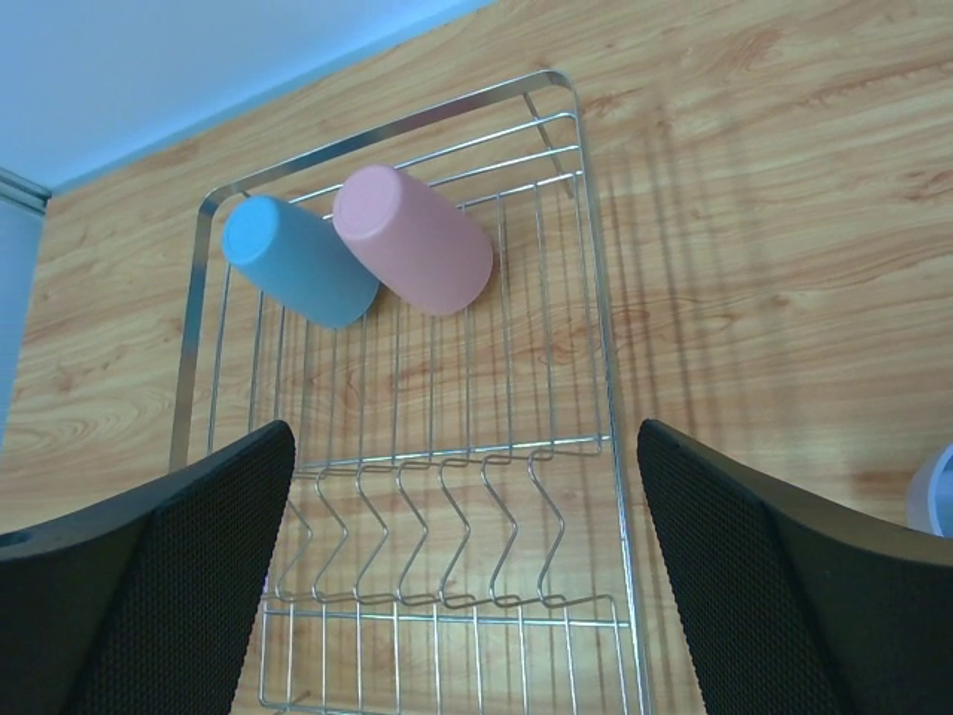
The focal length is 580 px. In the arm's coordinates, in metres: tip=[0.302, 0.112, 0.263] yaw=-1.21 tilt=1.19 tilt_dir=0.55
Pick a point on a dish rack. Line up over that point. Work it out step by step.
Dish rack: at (451, 574)
Spot straight below the gripper: (638, 488)
Error right in the image ~ -0.132 m
Error up in the image ~ -0.056 m
Image right, in the arm's axes = (cos(yaw), sin(yaw)) = (cos(-1.21), sin(-1.21)) = (0.353, -0.936)
Image up, in the arm's axes = (-sin(yaw), cos(yaw)) = (0.936, 0.353)
Move = error right * image right + error up * image up = -0.132 * (0.353, -0.936) + (-0.056) * (0.936, 0.353) = (-0.099, 0.104) m
New position = tip + move = (0.302, 0.112) + (-0.099, 0.104) = (0.203, 0.216) m
Distance to move = sqrt((-0.099)**2 + 0.104**2) = 0.144 m
Lined up before the move (within 0.02 m)? 0.144 >= 0.02, so no
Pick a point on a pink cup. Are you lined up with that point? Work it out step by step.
Pink cup: at (402, 230)
Spot straight below the gripper: (638, 488)
Error right in the image ~ -0.104 m
Error up in the image ~ 0.145 m
Image right, in the arm's axes = (cos(yaw), sin(yaw)) = (cos(-1.21), sin(-1.21)) = (0.353, -0.936)
Image up, in the arm's axes = (-sin(yaw), cos(yaw)) = (0.936, 0.353)
Move = error right * image right + error up * image up = -0.104 * (0.353, -0.936) + 0.145 * (0.936, 0.353) = (0.099, 0.149) m
New position = tip + move = (0.302, 0.112) + (0.099, 0.149) = (0.401, 0.261) m
Distance to move = sqrt(0.099**2 + 0.149**2) = 0.179 m
Lined up (within 0.02 m)? 0.179 >= 0.02, so no
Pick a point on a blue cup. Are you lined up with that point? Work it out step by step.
Blue cup: at (283, 246)
Spot straight below the gripper: (638, 488)
Error right in the image ~ -0.196 m
Error up in the image ~ 0.154 m
Image right, in the arm's axes = (cos(yaw), sin(yaw)) = (cos(-1.21), sin(-1.21)) = (0.353, -0.936)
Image up, in the arm's axes = (-sin(yaw), cos(yaw)) = (0.936, 0.353)
Move = error right * image right + error up * image up = -0.196 * (0.353, -0.936) + 0.154 * (0.936, 0.353) = (0.075, 0.238) m
New position = tip + move = (0.302, 0.112) + (0.075, 0.238) = (0.377, 0.350) m
Distance to move = sqrt(0.075**2 + 0.238**2) = 0.250 m
Lined up (within 0.02 m)? 0.250 >= 0.02, so no
